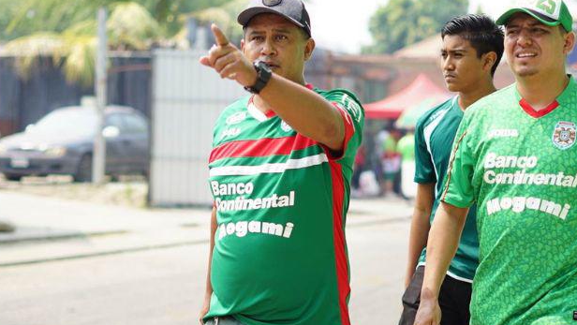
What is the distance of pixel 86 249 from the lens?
1508cm

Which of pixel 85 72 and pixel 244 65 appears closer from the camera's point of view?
pixel 244 65

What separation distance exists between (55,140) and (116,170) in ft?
5.13

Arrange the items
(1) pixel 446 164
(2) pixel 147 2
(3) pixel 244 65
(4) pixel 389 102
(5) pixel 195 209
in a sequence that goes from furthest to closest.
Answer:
(2) pixel 147 2
(4) pixel 389 102
(5) pixel 195 209
(1) pixel 446 164
(3) pixel 244 65

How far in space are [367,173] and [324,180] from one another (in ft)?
77.8

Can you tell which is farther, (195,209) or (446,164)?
(195,209)

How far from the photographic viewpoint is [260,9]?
3.41 meters

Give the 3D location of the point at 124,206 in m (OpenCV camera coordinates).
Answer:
(-3.10, 0.83, 21.41)

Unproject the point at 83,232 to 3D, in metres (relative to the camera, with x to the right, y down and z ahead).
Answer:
(-3.02, 1.04, 16.74)

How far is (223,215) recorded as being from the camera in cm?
353

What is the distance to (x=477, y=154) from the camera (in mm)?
3769

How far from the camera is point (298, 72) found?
354cm

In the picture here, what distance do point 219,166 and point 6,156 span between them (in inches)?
821

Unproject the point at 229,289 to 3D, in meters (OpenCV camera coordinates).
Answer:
(-0.18, 0.39, 3.48)

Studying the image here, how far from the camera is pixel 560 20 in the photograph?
147 inches

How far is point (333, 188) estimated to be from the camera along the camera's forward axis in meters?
3.45

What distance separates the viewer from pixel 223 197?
3511 mm

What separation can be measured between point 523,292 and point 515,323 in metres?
0.11

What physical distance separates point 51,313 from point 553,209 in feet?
23.8

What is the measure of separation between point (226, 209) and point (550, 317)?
3.49ft

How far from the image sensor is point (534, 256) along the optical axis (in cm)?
357

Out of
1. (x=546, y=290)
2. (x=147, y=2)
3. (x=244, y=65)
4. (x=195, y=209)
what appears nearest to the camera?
(x=244, y=65)

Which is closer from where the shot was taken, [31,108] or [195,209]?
[195,209]
